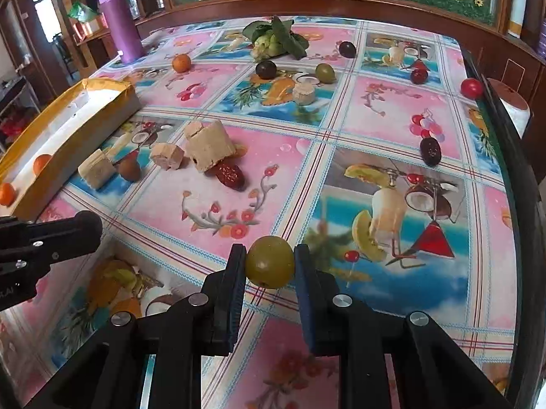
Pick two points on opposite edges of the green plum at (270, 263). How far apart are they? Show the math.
Real size: about 2.5 cm
Endpoints: (270, 235), (270, 289)
Size in the image = 289 - 235 = 54 px
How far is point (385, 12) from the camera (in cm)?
84.9
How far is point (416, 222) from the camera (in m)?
0.160
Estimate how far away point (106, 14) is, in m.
0.401
